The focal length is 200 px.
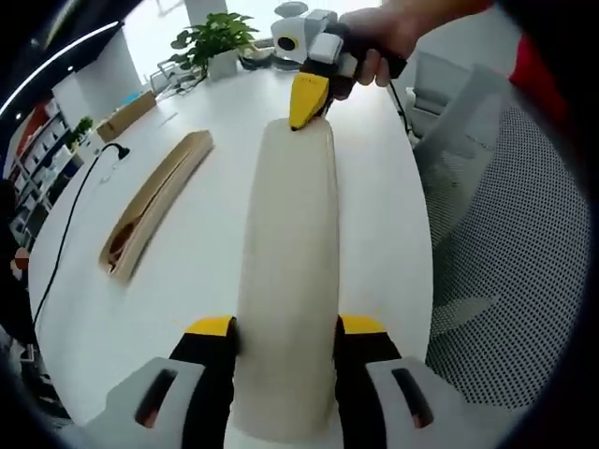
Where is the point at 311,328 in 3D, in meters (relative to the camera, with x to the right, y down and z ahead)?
(0.009, 0.052, 0.090)

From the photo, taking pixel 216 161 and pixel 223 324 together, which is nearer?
pixel 223 324

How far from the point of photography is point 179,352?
0.06m

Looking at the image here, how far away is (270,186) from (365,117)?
264 mm

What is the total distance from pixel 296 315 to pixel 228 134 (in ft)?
0.95

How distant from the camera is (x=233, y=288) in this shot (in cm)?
14.1

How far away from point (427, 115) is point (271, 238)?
1553 mm

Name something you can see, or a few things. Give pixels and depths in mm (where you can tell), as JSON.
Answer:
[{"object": "potted plant", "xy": [213, 37]}, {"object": "long beige case lid", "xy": [290, 234], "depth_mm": 107}, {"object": "cardboard box", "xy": [126, 117]}, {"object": "grey mesh chair", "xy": [506, 243]}, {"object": "white table", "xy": [207, 281], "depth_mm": 146}, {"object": "black cable", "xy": [66, 234]}]

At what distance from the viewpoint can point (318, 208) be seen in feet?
0.36

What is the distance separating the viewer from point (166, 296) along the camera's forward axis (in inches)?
5.47

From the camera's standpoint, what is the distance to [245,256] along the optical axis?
0.11 m

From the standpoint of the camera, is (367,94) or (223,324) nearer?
(223,324)

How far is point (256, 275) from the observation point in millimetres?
102

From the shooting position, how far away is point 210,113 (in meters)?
0.37

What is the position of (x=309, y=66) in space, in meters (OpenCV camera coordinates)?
(0.013, -0.131, 0.124)

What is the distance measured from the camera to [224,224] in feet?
0.58

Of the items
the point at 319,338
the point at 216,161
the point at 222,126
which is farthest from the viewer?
the point at 222,126

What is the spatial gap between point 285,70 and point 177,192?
63.9 cm
